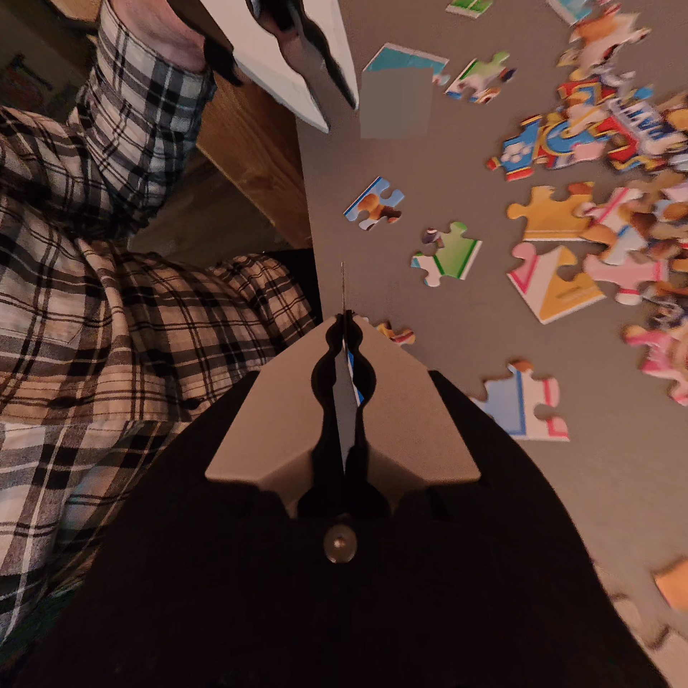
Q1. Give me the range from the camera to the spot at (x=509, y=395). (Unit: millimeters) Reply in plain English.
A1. The spot at (x=509, y=395) appears at a camera distance of 169 mm.

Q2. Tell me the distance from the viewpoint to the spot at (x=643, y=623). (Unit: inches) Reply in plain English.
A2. In this image, the depth of the spot at (x=643, y=623) is roughly 5.1 in.

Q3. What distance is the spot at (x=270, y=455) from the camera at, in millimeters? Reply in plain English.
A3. From where the picture was taken, the spot at (x=270, y=455) is about 68 mm away.

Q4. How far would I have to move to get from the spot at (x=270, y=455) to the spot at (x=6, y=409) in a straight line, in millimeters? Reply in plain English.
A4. The actual distance between the spot at (x=270, y=455) and the spot at (x=6, y=409) is close to 207 mm.

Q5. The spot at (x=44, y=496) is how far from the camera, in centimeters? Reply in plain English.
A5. The estimated depth of the spot at (x=44, y=496) from the camera is 17.7 cm.

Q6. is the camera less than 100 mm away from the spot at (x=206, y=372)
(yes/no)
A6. No

